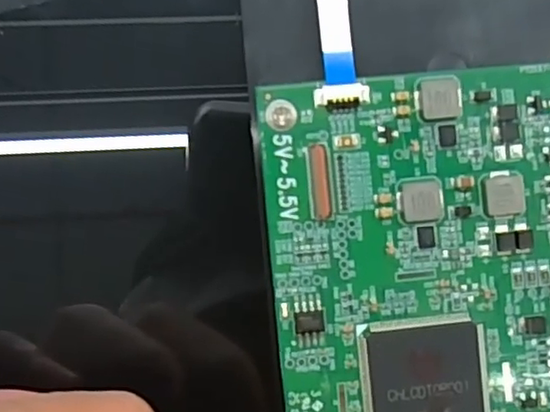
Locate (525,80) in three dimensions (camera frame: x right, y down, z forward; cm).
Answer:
(4.5, -2.3, 10.4)

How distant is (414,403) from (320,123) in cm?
5.2

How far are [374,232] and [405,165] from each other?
0.01 meters

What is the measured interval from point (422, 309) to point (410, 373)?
11 millimetres

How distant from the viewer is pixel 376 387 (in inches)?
4.09

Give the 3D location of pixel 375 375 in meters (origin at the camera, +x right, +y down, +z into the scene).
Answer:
(0.018, 0.030, 0.104)

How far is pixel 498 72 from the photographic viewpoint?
10.4cm

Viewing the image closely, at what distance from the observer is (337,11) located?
0.10m

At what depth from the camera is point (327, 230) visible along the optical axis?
104 millimetres

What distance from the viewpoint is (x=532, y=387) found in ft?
0.35

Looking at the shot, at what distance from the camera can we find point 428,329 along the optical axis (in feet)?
0.34

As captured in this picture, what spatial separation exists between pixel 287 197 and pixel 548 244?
0.157 feet

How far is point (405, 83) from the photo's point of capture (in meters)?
0.10

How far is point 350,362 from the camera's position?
105 mm

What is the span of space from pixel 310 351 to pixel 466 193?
39mm

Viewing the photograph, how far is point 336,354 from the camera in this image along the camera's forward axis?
10.4cm

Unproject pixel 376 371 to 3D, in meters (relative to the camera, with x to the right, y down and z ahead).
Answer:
(0.018, 0.029, 0.104)

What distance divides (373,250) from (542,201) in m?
0.03
